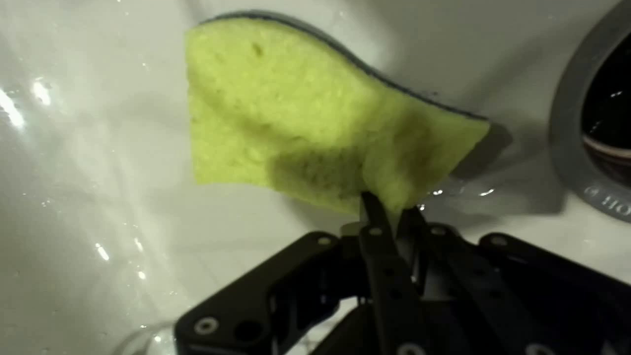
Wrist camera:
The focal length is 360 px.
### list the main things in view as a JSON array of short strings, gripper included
["yellow sponge", "black gripper", "white sink basin", "drain"]

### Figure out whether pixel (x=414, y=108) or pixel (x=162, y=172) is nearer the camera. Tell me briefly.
In the comparison between pixel (x=162, y=172) and pixel (x=414, y=108), the closer to the camera is pixel (x=414, y=108).

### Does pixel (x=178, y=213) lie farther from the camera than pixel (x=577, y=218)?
yep

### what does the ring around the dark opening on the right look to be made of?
grey metal, by the look of it

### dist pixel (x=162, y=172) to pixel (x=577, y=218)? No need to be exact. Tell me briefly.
In the real scene, pixel (x=162, y=172) and pixel (x=577, y=218) are separated by 205mm, point to point.

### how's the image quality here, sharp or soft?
a bit soft and grainy

